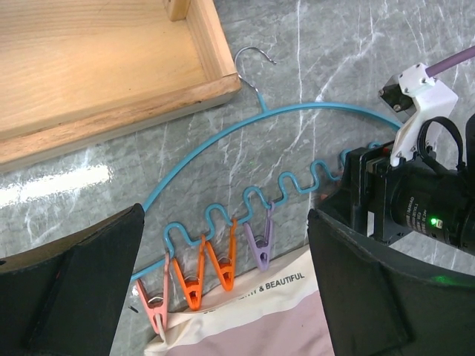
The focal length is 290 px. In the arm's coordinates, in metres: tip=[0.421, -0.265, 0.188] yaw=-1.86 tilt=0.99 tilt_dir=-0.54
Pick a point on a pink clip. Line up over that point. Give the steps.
Pink clip: pixel (156, 309)
Where the gripper would land: (174, 204)
Gap right in the image ≈ -0.017 m
Gap up in the image ≈ -0.104 m
Image right, in the arm's axes = (cos(yaw), sin(yaw)) = (cos(-1.86), sin(-1.86)) = (-0.285, -0.958)
Image up, in the arm's axes = (-sin(yaw), cos(yaw)) = (0.958, -0.285)
Move = gap right × image right + gap up × image up = -0.017 × (-0.285, -0.958) + (-0.104) × (0.958, -0.285) = (-0.095, 0.046) m
New position = tip + move = (0.421, -0.265) + (-0.095, 0.046) = (0.326, -0.219) m
Distance to move = √((-0.095)² + 0.046²) = 0.106 m
Lined up to begin with (within 0.02 m)? 0.106 ≥ 0.02, so no
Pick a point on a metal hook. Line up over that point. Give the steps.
Metal hook: pixel (245, 48)
Where the gripper would land: (174, 204)
Gap right in the image ≈ 0.074 m
Gap up in the image ≈ 0.183 m
Image right, in the arm's axes = (cos(yaw), sin(yaw)) = (cos(-1.86), sin(-1.86)) = (-0.285, -0.958)
Image up, in the arm's axes = (-sin(yaw), cos(yaw)) = (0.958, -0.285)
Move = gap right × image right + gap up × image up = 0.074 × (-0.285, -0.958) + 0.183 × (0.958, -0.285) = (0.154, -0.123) m
New position = tip + move = (0.421, -0.265) + (0.154, -0.123) = (0.575, -0.388) m
Distance to move = √(0.154² + (-0.123)²) = 0.197 m
Lined up to begin with (within 0.02 m)? 0.197 ≥ 0.02, so no
